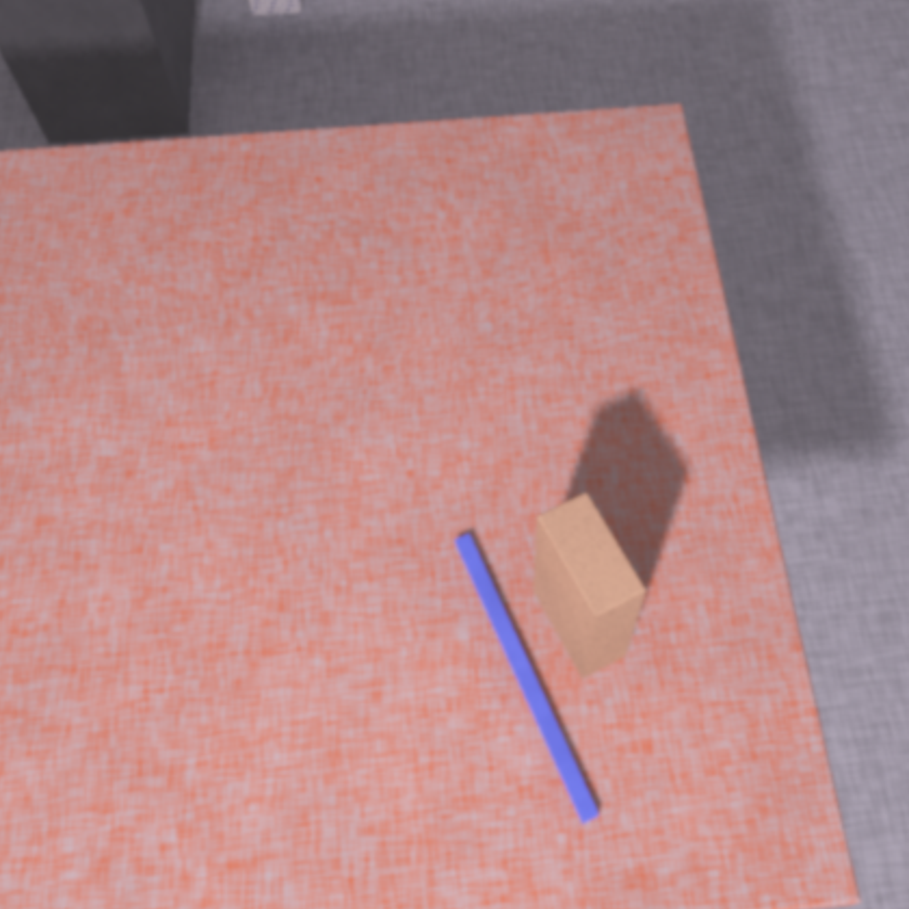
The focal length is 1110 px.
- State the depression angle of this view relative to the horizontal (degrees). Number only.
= 63
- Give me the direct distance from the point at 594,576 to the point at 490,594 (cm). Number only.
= 13.5
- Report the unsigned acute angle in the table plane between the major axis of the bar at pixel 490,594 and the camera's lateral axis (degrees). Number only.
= 67
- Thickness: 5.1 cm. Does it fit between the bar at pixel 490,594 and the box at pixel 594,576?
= no
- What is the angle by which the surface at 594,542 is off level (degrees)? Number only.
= 0
